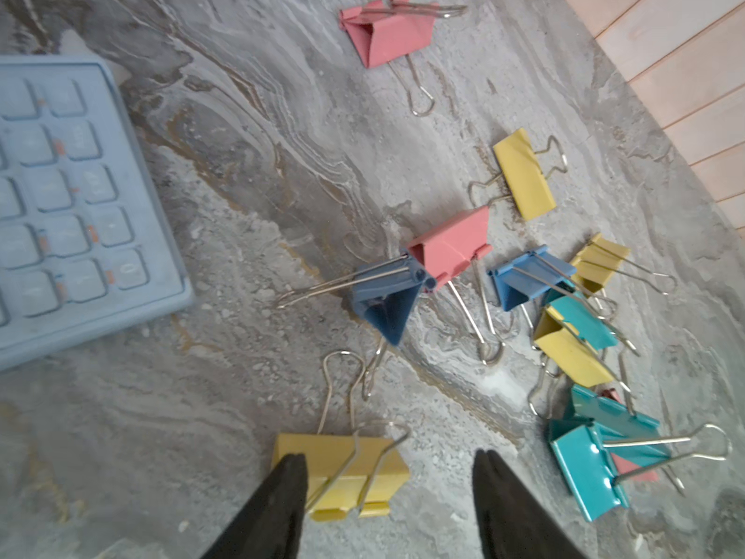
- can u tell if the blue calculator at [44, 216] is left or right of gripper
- left
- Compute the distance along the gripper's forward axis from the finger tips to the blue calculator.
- 24 mm
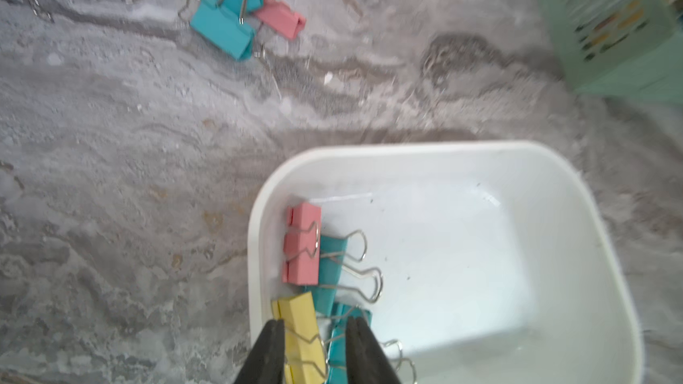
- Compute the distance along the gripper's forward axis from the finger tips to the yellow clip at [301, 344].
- 37 mm
